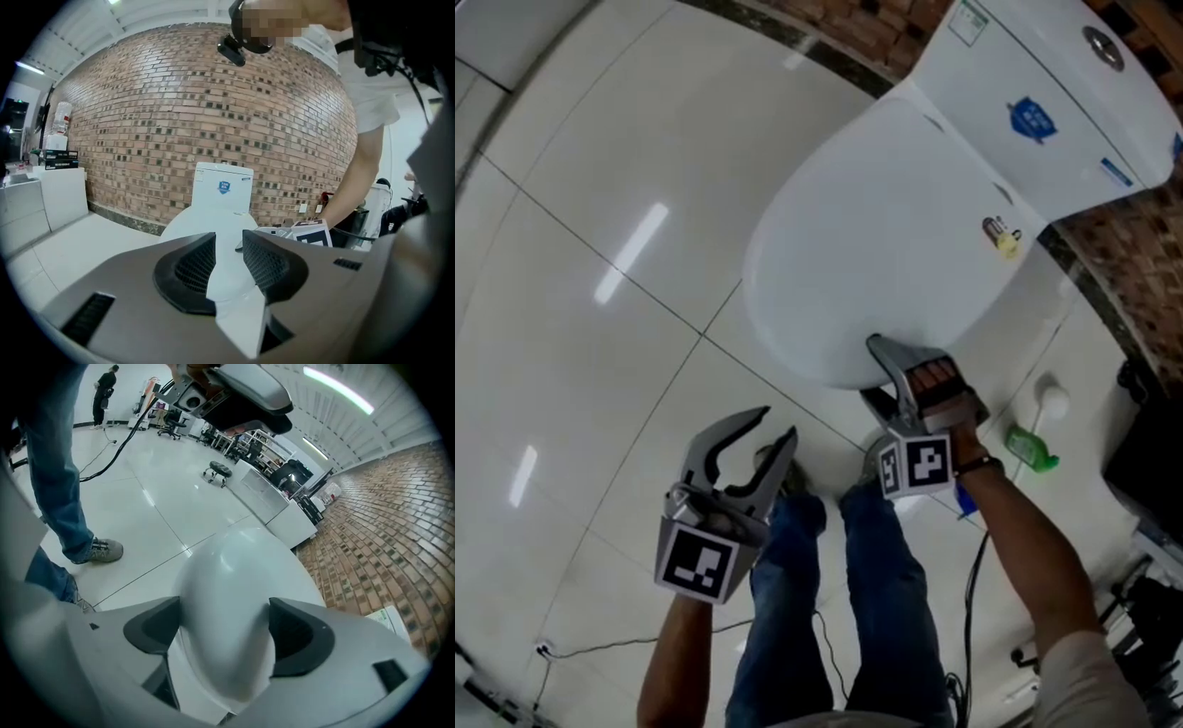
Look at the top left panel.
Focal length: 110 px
**Question:** Nearer to camera: point (219, 173), or point (208, 234)?
**Answer:** Point (208, 234).

**Question:** How far apart are point (293, 110) and point (233, 180) in real space, point to point in inches?
**Answer:** 34.1 inches.

**Question:** Find the depth of point (246, 165). [inches]
**Answer:** 31.9 inches.

**Question:** Could you estimate how far point (216, 121) is from the camera in inches?
**Answer:** 29.3 inches.

